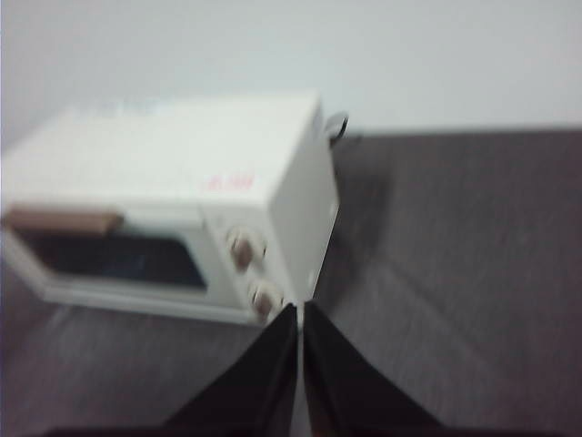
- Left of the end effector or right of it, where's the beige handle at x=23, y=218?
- To reach the beige handle at x=23, y=218, the hand has to go left.
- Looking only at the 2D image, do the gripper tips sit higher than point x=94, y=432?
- Yes.
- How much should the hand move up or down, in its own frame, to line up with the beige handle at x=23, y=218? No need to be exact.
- In gripper coordinates, the vertical correction needed to align with the beige handle at x=23, y=218 is 0.07 meters down.
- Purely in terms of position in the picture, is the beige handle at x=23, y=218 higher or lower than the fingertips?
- In the picture, the beige handle at x=23, y=218 appears higher than the fingertips.
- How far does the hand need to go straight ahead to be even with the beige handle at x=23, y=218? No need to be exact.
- Along where the gripper points, the separation between its tips and the beige handle at x=23, y=218 is 0.26 meters.
